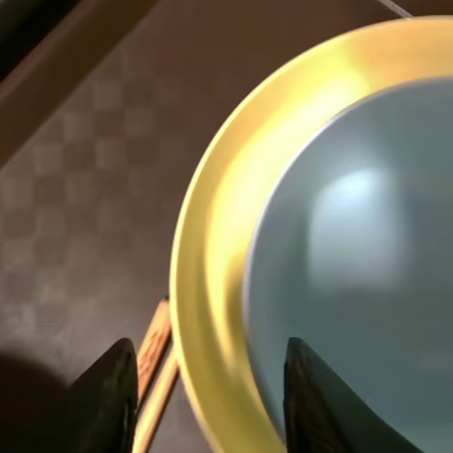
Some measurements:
Query: Which way is the yellow plate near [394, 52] from the fingertips, left or right, and how far (centimeters)? Count left as positive.
Result: -6.5
Query: What advance is still needed to bring the fingertips level with the yellow plate (centimeters)?
Result: 8.0
